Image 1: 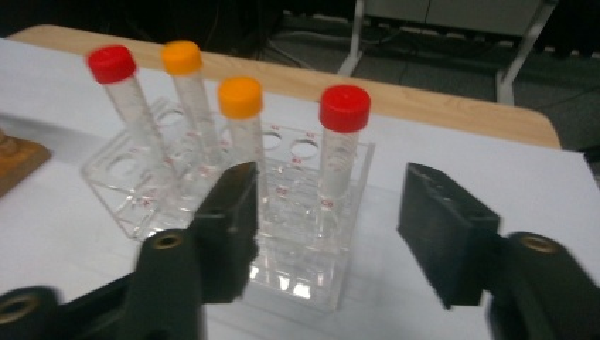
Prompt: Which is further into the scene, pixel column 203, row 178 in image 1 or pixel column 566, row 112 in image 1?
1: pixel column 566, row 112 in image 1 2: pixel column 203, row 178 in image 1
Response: 1: pixel column 566, row 112 in image 1

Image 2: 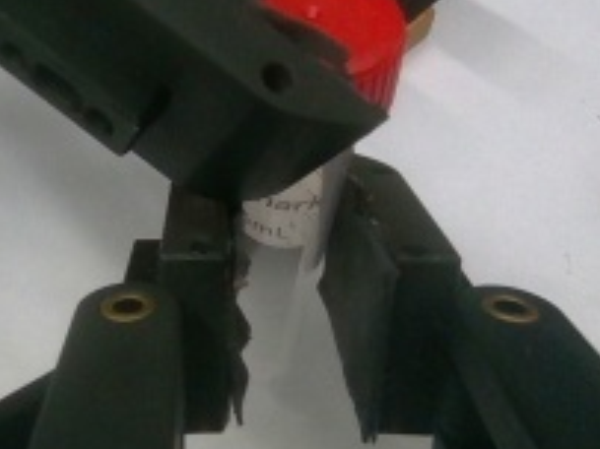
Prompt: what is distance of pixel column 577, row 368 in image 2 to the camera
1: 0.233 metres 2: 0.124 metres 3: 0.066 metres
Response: 3: 0.066 metres

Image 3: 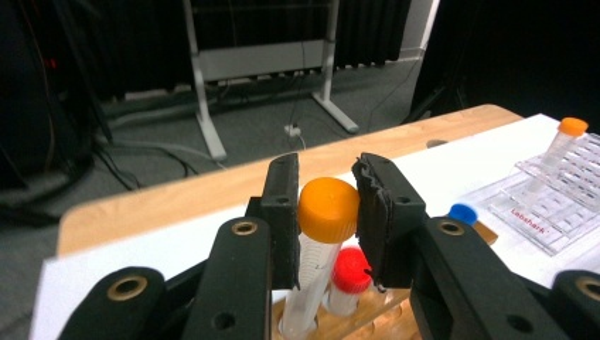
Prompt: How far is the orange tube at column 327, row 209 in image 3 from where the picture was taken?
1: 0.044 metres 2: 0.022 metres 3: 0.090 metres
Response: 3: 0.090 metres

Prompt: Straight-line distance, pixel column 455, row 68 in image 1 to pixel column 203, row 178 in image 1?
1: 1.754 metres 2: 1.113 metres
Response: 1: 1.754 metres

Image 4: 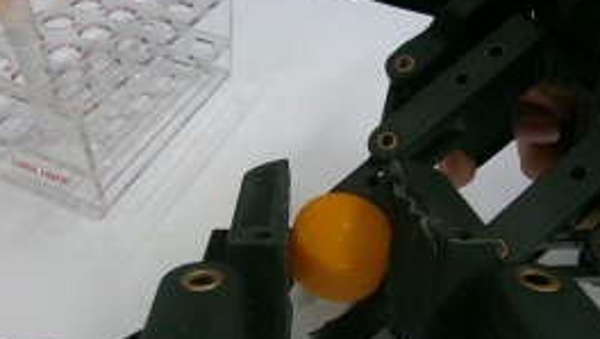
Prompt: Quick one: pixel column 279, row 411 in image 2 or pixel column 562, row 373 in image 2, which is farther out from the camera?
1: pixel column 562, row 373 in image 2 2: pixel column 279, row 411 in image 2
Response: 2: pixel column 279, row 411 in image 2

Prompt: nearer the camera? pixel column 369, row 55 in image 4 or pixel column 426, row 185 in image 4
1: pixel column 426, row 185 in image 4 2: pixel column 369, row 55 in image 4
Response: 1: pixel column 426, row 185 in image 4

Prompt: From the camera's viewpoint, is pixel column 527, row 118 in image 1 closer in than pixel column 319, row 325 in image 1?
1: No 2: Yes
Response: 1: No

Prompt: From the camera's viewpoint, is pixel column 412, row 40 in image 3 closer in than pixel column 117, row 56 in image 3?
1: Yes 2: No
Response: 2: No

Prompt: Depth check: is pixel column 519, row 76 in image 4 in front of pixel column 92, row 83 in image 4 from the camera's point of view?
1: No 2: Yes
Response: 2: Yes

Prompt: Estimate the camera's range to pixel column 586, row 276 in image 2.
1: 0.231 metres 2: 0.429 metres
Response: 1: 0.231 metres

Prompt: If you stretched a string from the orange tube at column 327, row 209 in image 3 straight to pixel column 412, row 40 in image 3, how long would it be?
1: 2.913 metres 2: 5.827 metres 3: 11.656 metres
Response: 1: 2.913 metres

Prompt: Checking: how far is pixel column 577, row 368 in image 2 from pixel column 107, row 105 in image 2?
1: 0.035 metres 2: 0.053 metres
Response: 2: 0.053 metres

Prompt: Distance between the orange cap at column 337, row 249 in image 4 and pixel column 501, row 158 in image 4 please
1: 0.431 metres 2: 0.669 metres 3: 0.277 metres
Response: 3: 0.277 metres

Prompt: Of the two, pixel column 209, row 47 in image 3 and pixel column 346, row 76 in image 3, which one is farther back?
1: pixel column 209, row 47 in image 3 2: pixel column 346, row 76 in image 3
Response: 2: pixel column 346, row 76 in image 3

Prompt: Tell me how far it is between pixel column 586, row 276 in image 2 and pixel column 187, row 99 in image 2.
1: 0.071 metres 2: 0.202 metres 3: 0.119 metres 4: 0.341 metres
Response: 2: 0.202 metres

